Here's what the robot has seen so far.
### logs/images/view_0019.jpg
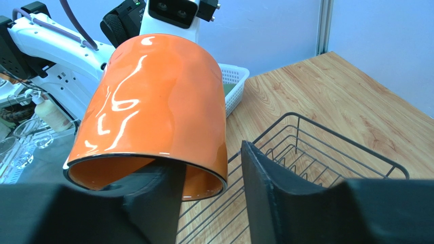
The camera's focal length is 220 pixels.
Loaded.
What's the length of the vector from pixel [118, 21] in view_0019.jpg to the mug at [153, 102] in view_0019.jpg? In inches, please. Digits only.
8.3
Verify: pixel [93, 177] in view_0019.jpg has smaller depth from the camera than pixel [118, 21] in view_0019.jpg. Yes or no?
Yes
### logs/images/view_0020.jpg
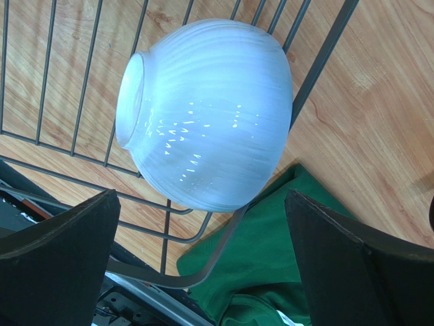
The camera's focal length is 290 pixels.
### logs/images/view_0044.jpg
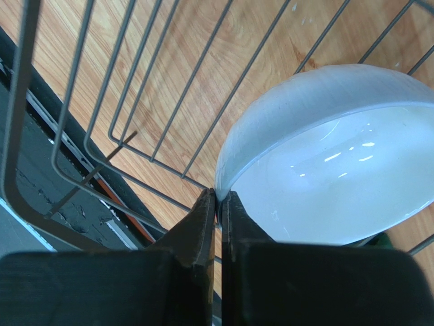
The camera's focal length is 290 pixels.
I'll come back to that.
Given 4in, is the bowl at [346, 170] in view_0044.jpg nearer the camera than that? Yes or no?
No
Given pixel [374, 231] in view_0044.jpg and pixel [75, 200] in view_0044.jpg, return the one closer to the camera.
pixel [374, 231] in view_0044.jpg
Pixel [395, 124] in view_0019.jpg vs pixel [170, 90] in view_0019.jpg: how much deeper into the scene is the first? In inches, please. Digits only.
17.3
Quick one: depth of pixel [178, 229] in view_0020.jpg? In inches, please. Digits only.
12.6
